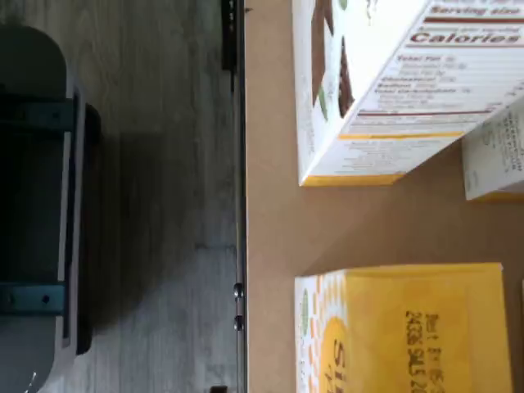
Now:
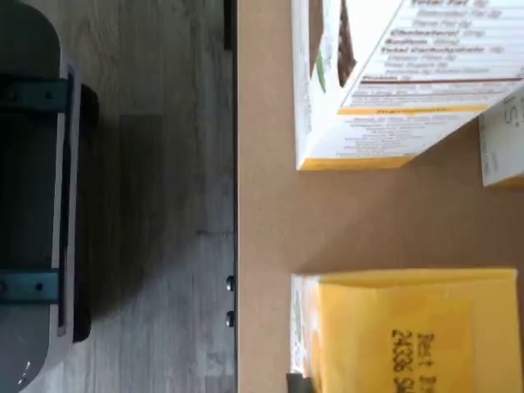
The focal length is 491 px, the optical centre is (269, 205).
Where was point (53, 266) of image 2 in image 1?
[59, 279]
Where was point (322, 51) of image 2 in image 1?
[324, 87]
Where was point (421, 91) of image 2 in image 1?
[407, 121]
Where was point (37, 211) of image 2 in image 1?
[43, 226]
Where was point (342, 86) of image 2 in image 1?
[342, 117]
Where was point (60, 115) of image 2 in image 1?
[66, 133]
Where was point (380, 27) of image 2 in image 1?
[373, 74]
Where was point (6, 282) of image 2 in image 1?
[13, 295]
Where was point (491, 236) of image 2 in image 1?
[474, 245]
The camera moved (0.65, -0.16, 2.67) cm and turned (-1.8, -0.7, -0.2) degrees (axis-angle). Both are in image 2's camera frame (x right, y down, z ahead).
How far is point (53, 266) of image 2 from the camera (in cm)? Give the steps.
Same point in image 1: (59, 279)
Lens distortion: small
Corrected for the turn = (59, 279) rotated by (1.8, 0.7, 0.2) degrees = (67, 262)
Disparity in x = 67 - 53 = 14 px
Pixels from centre = 67 - 269 = -202 px
Depth = (focal length · move right - pixels from centre · move ahead) / disparity = (491 · 0.65 - (-202) · 2.67) / 14 = (319.15 - (-539.34)) / 14 = 858.49 / 14 = 61.3 cm
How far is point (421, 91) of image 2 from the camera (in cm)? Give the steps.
Same point in image 1: (407, 121)
Lens distortion: small
Corrected for the turn = (407, 121) rotated by (1.8, 0.7, 0.2) degrees = (415, 105)
Disparity in y = 105 - 91 = 14 px
Pixels from centre = 105 - 205 = -100 px
Depth = (focal length · move down - pixels from centre · move ahead) / disparity = (491 · (-0.16) - (-100) · 2.67) / 14 = (-78.56 - (-267)) / 14 = 188.44 / 14 = 13.5 cm
